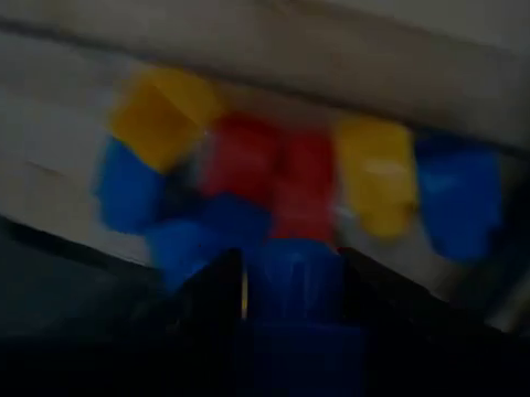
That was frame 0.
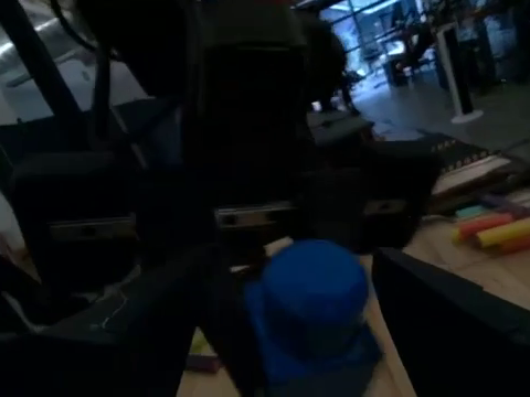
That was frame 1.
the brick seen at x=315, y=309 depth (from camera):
8.7 centimeters
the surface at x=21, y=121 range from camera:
312.0 centimeters
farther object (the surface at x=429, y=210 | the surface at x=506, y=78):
The surface at x=506, y=78
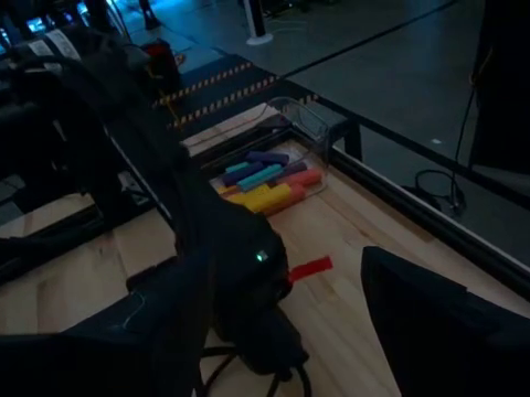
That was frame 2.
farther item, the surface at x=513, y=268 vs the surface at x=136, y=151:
The surface at x=513, y=268
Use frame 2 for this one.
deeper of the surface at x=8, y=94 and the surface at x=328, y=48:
The surface at x=328, y=48
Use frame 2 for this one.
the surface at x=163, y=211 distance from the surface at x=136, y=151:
5.0 centimeters
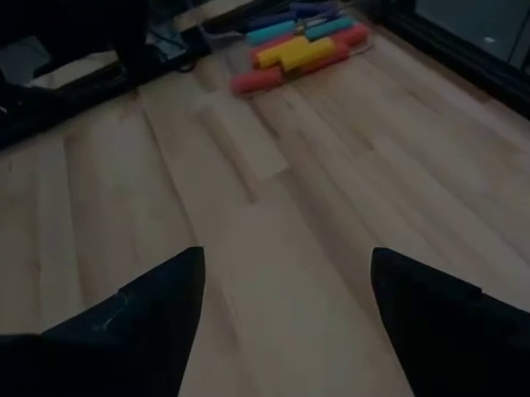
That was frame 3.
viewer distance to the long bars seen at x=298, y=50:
51.5 centimeters
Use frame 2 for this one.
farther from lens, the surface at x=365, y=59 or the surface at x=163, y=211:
The surface at x=365, y=59
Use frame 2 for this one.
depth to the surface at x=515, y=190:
161.0 centimeters
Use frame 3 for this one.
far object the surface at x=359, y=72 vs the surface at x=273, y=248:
The surface at x=359, y=72
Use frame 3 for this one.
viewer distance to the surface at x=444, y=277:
8.5 centimeters
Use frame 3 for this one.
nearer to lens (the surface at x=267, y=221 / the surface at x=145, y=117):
The surface at x=267, y=221
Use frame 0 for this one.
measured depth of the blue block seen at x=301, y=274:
8.5 centimeters
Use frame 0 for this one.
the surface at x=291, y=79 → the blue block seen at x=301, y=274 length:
13.0 centimeters
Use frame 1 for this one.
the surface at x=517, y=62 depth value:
399.2 centimeters
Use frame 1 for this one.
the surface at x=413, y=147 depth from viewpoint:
17.9 centimeters
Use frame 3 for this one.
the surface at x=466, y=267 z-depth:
32.4 centimeters
